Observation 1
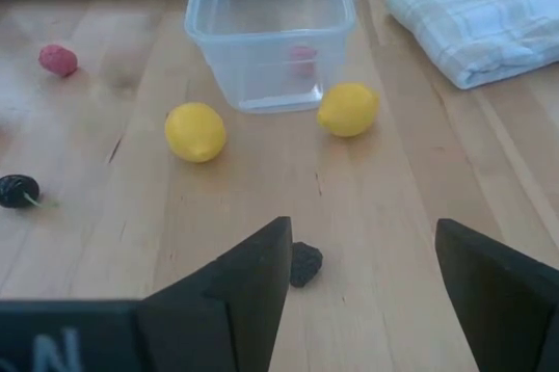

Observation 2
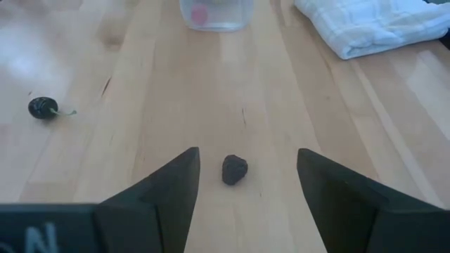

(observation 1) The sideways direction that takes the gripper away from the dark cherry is right.
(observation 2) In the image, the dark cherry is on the left.
